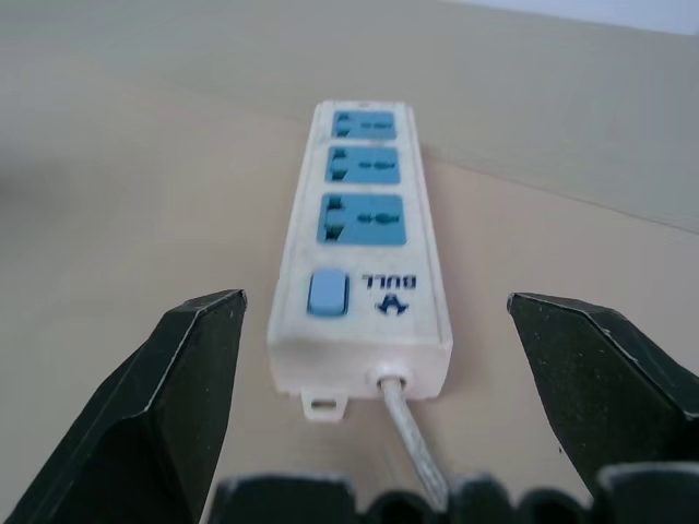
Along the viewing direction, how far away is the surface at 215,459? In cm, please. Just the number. 7.9
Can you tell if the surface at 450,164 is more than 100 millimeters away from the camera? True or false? True
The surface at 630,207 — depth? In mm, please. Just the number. 252
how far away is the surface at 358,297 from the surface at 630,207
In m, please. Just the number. 0.199
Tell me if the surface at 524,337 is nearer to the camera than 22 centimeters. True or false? True
